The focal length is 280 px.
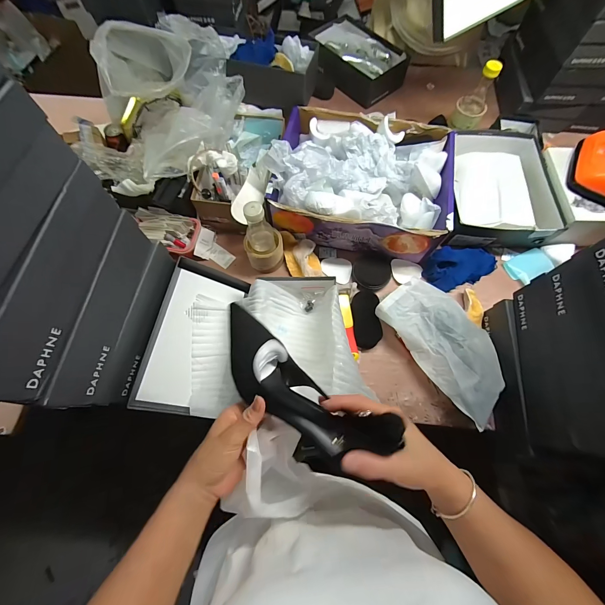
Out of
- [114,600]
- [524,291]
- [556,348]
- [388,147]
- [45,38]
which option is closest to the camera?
[114,600]

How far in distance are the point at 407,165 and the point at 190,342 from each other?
2.131ft

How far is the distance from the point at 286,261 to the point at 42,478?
4.967ft

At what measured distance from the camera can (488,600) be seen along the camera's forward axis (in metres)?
0.224

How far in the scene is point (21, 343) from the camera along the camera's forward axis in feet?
1.046

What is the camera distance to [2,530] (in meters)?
1.130

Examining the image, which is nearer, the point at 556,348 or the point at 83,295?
the point at 83,295

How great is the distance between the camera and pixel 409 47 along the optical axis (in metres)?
0.899

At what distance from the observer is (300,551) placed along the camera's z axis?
26.7 cm

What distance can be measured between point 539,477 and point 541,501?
6.6 cm

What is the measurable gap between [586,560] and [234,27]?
68.46 inches

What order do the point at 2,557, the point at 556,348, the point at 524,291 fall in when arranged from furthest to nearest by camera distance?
1. the point at 2,557
2. the point at 524,291
3. the point at 556,348

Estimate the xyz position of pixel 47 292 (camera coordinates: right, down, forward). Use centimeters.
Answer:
(-30.9, -1.2, 34.3)

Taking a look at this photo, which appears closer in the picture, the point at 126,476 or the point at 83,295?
the point at 83,295

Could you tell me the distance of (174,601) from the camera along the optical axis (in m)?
0.281

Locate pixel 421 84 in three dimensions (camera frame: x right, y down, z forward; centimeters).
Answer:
(39.5, -72.7, 93.9)

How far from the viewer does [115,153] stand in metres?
0.690

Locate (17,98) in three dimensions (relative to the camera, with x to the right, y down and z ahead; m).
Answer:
(-0.288, -0.206, 0.285)

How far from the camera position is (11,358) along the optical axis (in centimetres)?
30.9

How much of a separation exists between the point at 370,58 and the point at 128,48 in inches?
26.91

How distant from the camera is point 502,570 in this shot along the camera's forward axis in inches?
11.29

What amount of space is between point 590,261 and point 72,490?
1.953 m

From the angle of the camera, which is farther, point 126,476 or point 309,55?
point 126,476
